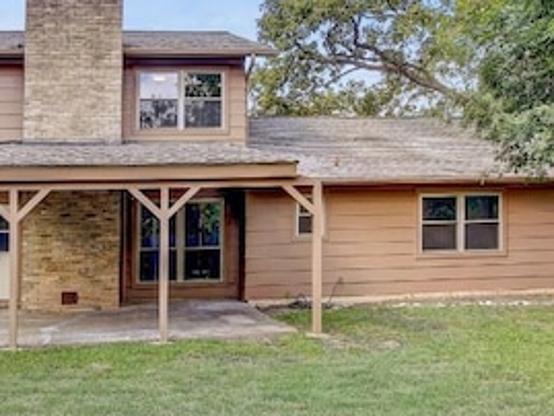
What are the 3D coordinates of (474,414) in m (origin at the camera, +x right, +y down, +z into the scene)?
(1.56, 1.70, 5.70)

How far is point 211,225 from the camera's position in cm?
1140

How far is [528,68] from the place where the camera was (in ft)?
33.4

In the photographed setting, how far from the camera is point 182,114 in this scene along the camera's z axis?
36.4ft

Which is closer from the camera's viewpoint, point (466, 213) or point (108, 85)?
point (108, 85)

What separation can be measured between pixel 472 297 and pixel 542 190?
250cm

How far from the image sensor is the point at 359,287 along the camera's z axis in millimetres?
11989

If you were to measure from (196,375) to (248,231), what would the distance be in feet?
16.5

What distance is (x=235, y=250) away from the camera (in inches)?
454

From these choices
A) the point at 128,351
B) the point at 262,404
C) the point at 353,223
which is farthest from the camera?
the point at 353,223

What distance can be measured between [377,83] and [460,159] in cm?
925

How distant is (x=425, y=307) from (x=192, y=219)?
13.7ft

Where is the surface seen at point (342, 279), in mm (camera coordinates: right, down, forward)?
(1094, 1277, 11892)

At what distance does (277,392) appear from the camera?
598cm

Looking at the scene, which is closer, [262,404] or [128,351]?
[262,404]

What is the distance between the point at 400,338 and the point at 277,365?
2276 millimetres

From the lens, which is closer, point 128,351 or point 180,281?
point 128,351

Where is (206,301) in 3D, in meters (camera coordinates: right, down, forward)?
(-1.29, 1.66, 11.07)

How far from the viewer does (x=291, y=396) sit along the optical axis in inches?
231

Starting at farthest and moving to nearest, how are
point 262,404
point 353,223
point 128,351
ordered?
point 353,223 → point 128,351 → point 262,404

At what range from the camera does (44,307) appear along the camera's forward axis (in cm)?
1001

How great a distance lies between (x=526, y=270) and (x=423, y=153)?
287 cm

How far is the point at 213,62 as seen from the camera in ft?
36.3
